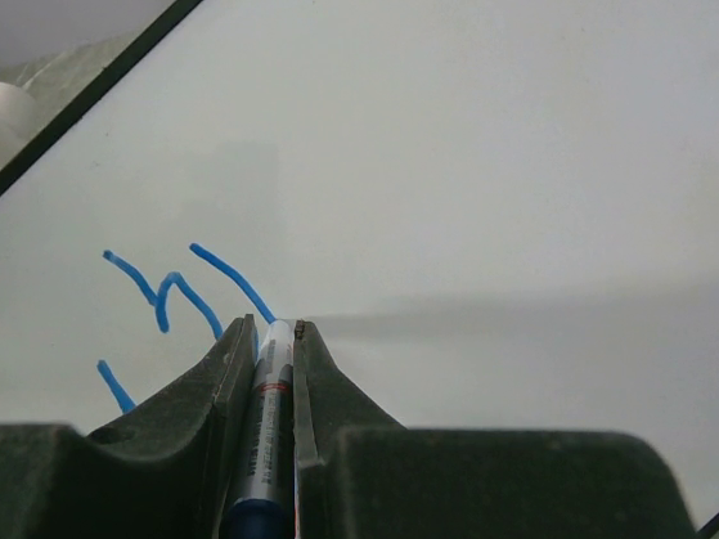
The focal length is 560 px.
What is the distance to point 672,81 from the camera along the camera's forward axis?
21.4cm

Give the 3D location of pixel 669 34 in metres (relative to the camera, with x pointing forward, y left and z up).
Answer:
(0.211, -0.110, 0.084)

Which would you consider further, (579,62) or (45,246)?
(579,62)

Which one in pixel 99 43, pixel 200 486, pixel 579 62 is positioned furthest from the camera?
pixel 99 43

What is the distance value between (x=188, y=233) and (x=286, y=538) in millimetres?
133

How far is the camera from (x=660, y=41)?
0.211m

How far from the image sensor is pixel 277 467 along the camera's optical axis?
8.2 centimetres

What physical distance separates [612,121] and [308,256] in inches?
4.77

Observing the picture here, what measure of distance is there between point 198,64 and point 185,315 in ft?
0.277

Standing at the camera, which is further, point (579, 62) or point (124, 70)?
point (579, 62)

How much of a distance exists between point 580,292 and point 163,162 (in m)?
0.160

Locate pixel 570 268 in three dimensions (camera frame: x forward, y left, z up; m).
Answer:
(0.219, -0.078, 0.001)

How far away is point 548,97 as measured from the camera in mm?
205

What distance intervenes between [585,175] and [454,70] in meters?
0.063

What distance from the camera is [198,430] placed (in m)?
0.073

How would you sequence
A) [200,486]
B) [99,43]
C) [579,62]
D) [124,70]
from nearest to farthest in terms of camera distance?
[200,486] → [124,70] → [579,62] → [99,43]

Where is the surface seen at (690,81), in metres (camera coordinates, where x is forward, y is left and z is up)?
(0.216, -0.120, 0.069)

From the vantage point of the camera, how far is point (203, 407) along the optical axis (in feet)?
0.281

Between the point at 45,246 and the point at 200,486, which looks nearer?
the point at 200,486

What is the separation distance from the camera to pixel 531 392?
0.225 metres

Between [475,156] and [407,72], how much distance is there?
3.8 cm

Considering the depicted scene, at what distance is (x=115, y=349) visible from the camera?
0.187 m

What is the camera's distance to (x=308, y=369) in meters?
0.107
